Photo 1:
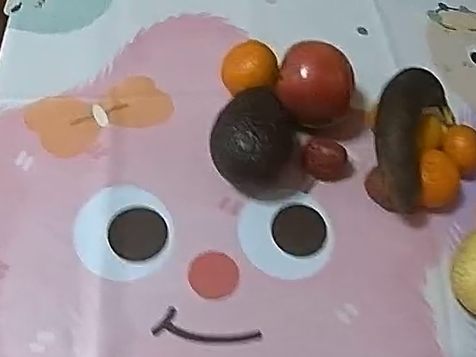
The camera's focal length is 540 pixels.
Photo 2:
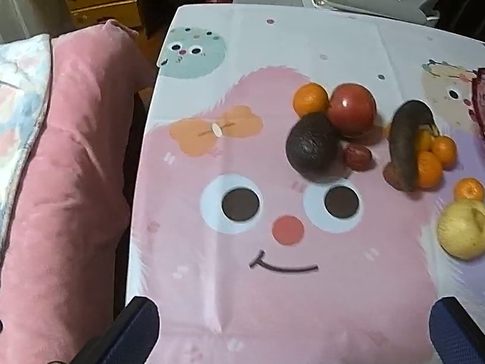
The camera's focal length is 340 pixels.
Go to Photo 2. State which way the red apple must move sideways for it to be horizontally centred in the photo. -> left
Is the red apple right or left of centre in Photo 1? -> right
